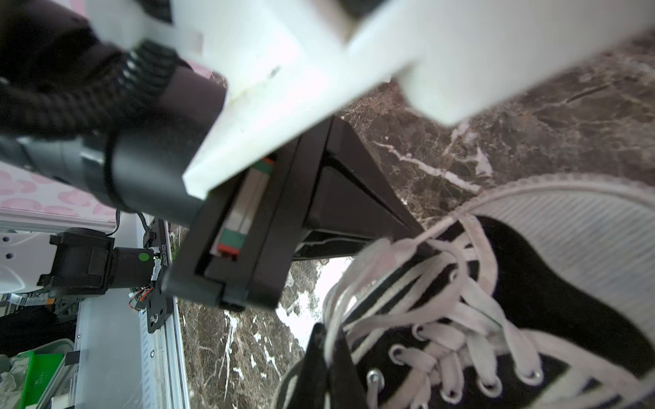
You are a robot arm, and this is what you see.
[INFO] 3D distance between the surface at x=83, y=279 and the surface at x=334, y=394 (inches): 16.8
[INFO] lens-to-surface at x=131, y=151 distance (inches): 2.8
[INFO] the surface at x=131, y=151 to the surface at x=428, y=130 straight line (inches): 7.2
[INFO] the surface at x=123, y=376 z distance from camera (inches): 16.6
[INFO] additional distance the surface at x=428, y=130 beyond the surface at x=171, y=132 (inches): 4.2
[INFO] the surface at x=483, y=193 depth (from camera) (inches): 5.9
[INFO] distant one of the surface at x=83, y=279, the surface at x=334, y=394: surface at x=83, y=279
